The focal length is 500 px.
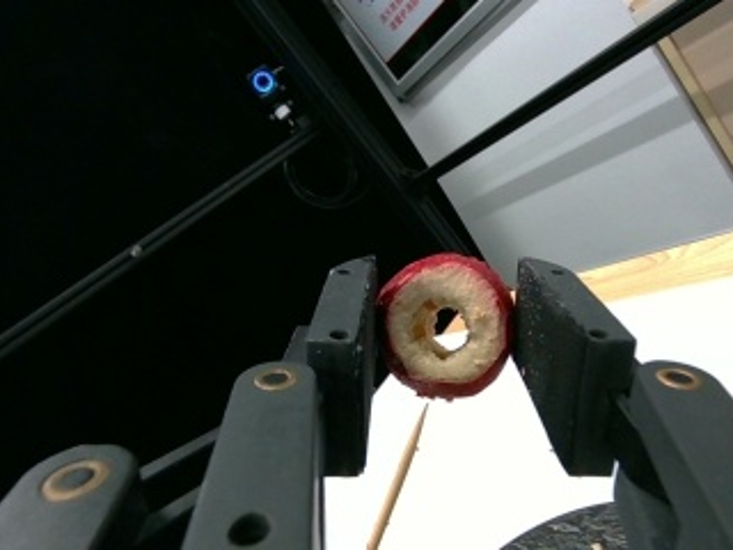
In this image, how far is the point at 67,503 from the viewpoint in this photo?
0.053 meters

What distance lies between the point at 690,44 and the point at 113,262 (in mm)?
1512

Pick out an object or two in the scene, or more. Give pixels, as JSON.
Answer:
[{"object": "cored red fruit ring", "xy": [447, 324]}]

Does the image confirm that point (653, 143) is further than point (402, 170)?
No

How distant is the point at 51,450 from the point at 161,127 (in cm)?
82.7

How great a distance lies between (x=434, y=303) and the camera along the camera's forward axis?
0.331ft

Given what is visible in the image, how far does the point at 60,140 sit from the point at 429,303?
140.4 cm

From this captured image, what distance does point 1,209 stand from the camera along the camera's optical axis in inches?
45.93

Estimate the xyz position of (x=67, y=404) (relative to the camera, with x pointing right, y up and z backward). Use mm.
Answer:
(-663, -289, -1162)

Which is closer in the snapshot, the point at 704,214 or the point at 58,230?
the point at 58,230

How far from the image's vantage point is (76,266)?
3.993ft

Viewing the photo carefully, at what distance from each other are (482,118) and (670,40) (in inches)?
22.81

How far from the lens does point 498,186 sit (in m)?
1.742

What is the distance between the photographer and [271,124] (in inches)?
61.27

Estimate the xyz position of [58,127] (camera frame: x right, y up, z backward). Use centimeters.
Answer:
(-73.6, 35.5, -125.1)

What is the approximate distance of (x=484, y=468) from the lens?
0.351 metres

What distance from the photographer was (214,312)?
1.365 m
